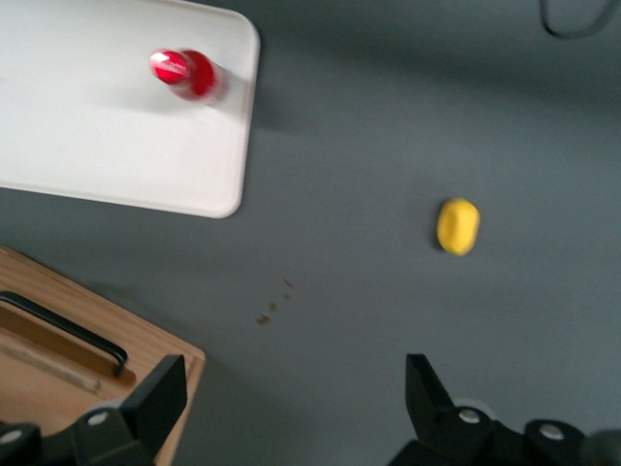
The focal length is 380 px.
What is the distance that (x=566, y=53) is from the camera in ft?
1.714

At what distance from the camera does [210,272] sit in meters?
0.568

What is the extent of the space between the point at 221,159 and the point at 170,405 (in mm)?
433

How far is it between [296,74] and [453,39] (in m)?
0.219

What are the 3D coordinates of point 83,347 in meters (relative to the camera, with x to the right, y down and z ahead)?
(-0.284, 0.140, 0.454)

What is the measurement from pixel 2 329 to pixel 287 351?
1.241ft

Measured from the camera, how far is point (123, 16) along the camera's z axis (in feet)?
1.507

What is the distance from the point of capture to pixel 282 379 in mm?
635

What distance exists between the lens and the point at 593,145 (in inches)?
22.24

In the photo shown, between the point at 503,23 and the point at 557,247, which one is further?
the point at 557,247

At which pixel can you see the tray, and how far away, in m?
(86, 136), 0.495 m

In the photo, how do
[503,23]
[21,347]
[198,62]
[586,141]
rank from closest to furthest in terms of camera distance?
[198,62], [21,347], [503,23], [586,141]

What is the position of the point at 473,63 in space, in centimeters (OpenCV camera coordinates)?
(21.9, -23.6, 51.5)

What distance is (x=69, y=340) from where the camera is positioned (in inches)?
17.64

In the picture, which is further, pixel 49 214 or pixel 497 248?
pixel 497 248

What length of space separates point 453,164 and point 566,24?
23.7cm

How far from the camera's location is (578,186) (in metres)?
0.583

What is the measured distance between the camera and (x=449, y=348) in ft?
2.126
